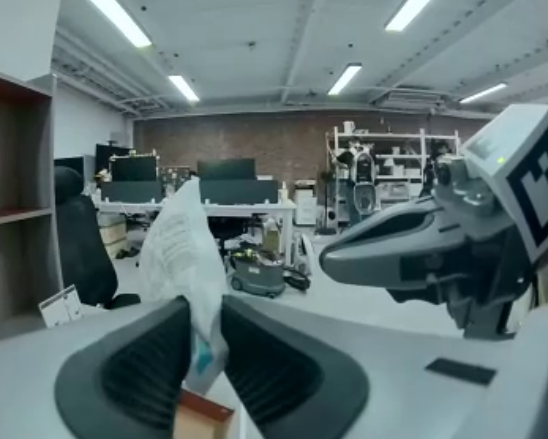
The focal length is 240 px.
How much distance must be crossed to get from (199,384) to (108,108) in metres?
5.584

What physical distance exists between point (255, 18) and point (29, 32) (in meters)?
2.694

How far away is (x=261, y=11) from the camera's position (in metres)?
2.100

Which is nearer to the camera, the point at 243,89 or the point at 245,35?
the point at 245,35

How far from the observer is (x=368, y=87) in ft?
14.343

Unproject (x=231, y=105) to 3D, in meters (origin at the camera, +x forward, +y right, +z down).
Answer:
(4.510, -0.790, -2.360)

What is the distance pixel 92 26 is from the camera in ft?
5.295

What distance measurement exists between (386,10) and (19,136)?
3.426m

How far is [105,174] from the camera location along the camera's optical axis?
8.078 ft

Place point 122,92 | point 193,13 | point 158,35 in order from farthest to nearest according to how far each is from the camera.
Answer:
point 122,92 > point 158,35 > point 193,13

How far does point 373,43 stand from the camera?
2926mm

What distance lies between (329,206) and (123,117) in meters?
4.752

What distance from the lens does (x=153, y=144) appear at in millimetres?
4416

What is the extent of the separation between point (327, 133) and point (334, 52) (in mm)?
1874

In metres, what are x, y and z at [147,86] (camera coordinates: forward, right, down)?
(3.620, -2.304, -2.556)

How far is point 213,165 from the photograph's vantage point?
7.948 ft

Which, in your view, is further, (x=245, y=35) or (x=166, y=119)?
(x=166, y=119)

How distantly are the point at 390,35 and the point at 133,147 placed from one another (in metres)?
5.107

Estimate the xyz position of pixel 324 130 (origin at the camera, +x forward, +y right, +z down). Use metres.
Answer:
(4.935, 1.126, -1.830)

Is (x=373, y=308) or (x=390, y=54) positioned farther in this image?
(x=390, y=54)

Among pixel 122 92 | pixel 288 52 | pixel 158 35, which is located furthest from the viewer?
pixel 122 92

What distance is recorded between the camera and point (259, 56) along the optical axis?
3161 mm

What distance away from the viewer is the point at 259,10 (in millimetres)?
2069
